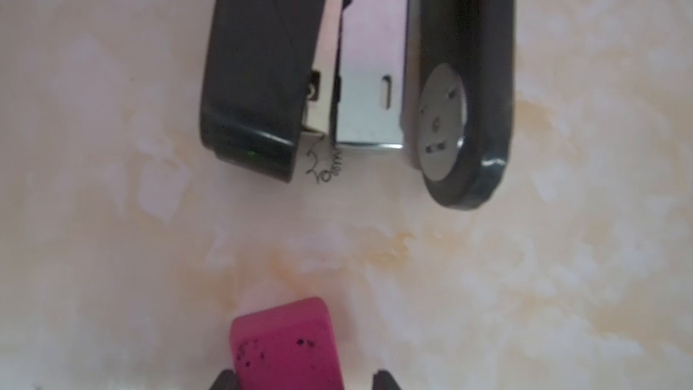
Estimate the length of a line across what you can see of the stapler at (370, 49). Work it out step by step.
Physical size ≈ 6.8 cm
Edges: (208, 47), (513, 52)
Size in pixels = sqrt((513 - 208)^2 + (52 - 47)^2) = 305 px
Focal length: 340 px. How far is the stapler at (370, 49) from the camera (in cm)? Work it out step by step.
Depth = focal length * physical size / size in pixels = 340 * 6.8 / 305 = 7.6 cm
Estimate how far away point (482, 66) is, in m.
0.075
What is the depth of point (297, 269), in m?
0.108
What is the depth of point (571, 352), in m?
0.120
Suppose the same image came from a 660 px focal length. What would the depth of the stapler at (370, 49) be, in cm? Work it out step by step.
Depth = focal length * physical size / size in pixels = 660 * 6.8 / 305 = 14.7 cm
